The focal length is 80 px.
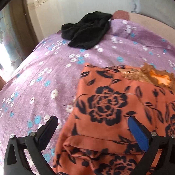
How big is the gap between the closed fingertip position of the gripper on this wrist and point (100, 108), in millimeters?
18

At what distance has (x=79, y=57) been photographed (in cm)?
28.9

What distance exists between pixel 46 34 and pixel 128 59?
1008mm

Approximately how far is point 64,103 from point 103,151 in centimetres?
12.4

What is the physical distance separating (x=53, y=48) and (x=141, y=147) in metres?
0.49

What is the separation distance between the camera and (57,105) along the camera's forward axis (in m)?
0.17

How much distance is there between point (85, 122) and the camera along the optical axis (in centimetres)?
12.1

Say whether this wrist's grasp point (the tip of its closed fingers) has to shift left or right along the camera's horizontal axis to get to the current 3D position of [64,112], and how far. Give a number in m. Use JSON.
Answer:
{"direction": "left", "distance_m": 0.055}

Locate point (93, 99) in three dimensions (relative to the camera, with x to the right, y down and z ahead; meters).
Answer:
(0.011, 0.020, 0.146)

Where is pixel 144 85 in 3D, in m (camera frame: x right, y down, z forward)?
(0.125, -0.006, 0.151)

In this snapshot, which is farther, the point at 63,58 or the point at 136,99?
the point at 63,58

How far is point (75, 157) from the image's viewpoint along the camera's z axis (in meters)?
0.09

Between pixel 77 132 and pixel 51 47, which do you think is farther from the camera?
pixel 51 47

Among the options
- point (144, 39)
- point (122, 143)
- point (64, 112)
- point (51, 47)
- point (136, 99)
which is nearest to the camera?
point (122, 143)

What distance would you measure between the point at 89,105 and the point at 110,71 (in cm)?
11.3

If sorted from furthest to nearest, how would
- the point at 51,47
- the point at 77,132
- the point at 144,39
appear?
the point at 51,47 > the point at 144,39 > the point at 77,132

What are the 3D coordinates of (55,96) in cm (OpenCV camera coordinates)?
(-7.8, 2.0, 18.8)

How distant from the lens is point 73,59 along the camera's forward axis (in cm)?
28.6

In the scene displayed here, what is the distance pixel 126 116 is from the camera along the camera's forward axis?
12.3cm

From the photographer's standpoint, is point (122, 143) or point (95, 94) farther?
point (95, 94)

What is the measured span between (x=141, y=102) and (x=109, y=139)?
89 mm

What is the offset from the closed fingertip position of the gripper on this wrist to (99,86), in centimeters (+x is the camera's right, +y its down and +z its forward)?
(1.7, -4.5, 3.5)

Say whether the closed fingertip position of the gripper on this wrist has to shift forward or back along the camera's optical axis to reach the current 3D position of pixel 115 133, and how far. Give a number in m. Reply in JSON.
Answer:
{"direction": "back", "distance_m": 0.022}

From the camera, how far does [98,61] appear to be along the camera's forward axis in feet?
0.85

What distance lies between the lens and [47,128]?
77 millimetres

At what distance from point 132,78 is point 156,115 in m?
0.10

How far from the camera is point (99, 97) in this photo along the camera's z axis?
0.482 feet
